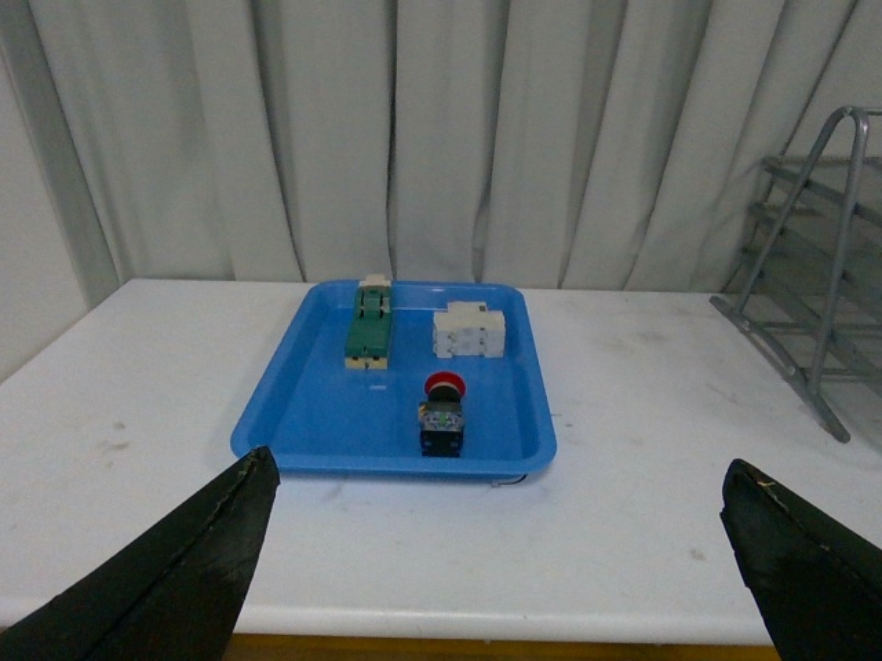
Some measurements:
How far past the fingertips, in the pointing direction, is the button at 441,411? 297 mm
How far are the gripper fingertips from the blue tray at 319,405? 440 mm
